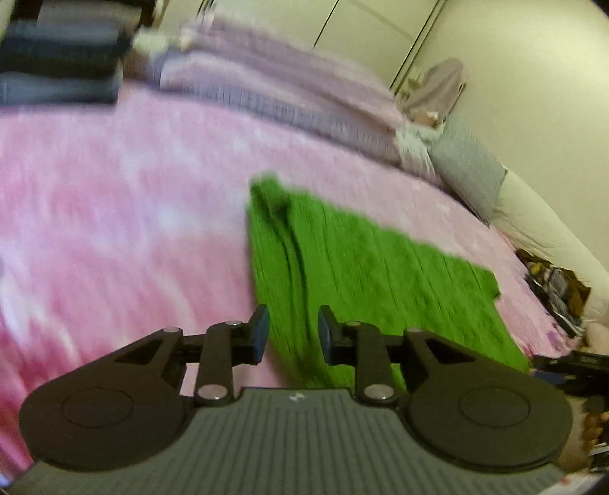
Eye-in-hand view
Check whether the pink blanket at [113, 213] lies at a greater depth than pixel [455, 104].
No.
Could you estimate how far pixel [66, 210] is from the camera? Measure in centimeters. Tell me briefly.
Seen from the camera, pixel [66, 210] lies at a depth of 19.5 cm.
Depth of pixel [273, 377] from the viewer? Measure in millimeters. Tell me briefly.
Seen from the camera, pixel [273, 377] lies at a depth of 171 mm.
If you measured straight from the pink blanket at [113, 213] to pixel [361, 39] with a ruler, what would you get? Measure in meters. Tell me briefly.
A straight line from the pink blanket at [113, 213] to pixel [361, 39] would be 2.226 m long.
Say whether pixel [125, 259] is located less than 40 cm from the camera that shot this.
Yes.
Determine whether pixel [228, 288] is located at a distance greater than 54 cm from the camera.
No.
